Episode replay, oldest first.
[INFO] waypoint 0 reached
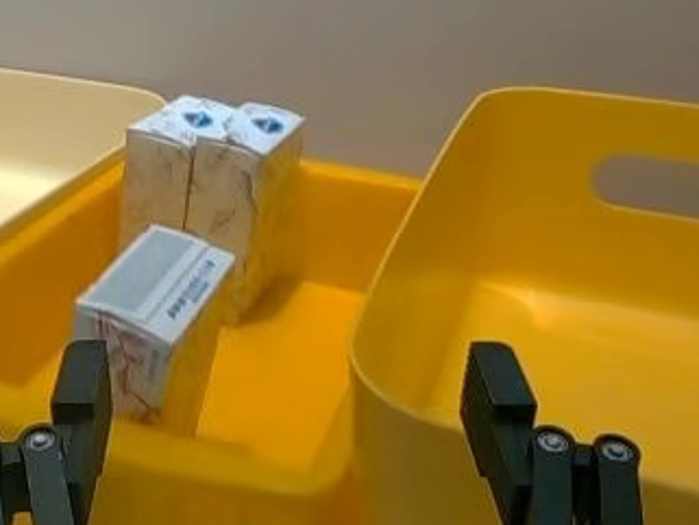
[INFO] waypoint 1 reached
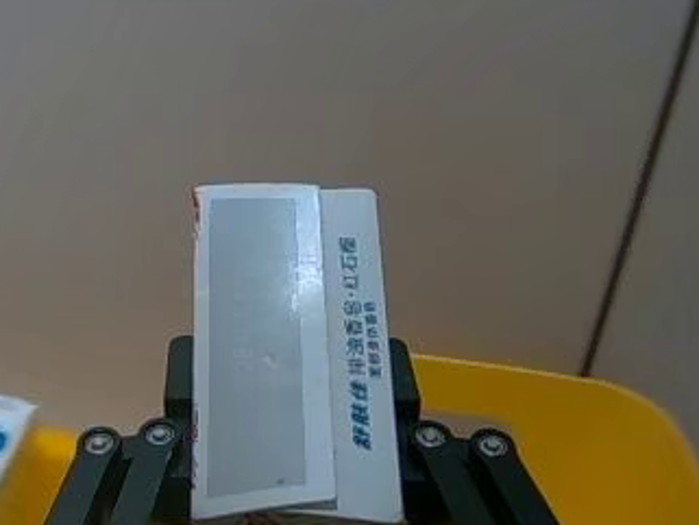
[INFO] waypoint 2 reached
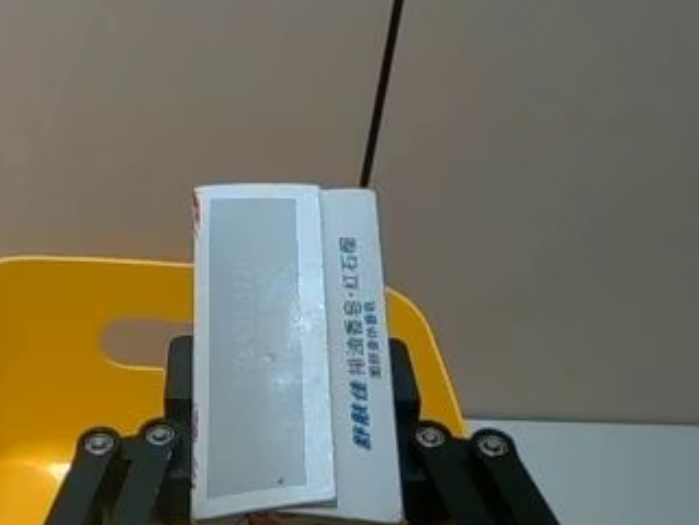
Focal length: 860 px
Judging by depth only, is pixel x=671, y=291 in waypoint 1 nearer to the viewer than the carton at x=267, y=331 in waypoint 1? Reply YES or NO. NO
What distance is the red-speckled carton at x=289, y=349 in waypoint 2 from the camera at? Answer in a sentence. The red-speckled carton at x=289, y=349 in waypoint 2 sits about 14.8 cm away.
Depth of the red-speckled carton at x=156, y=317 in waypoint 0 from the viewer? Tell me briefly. Around 26.2 cm.
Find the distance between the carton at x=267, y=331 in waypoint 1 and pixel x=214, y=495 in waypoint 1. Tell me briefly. Estimated: 2.8 cm.
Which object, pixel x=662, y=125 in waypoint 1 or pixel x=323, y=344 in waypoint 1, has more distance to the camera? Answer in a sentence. It would be pixel x=662, y=125 in waypoint 1.
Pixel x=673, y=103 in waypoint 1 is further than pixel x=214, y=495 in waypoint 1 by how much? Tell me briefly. Estimated 24.1 cm.
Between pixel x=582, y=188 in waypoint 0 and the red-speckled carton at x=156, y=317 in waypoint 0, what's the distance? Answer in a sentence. That's roughly 27.7 cm.
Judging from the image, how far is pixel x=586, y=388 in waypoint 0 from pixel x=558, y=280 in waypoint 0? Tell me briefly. About 7.7 cm, straight-line.
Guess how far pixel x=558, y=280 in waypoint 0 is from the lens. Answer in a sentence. I'd say 48.7 cm.
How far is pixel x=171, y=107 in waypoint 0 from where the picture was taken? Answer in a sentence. The depth is 43.2 cm.
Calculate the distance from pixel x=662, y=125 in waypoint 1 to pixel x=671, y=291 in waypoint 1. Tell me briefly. About 8.7 cm apart.
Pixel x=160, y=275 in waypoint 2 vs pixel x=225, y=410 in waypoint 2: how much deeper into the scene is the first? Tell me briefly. Around 22.2 cm deeper.
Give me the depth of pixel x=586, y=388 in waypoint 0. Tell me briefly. About 42.9 cm from the camera.
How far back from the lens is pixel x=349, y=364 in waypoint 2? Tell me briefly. 15.0 cm.
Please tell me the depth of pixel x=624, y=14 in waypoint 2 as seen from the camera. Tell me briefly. Around 35.9 cm.
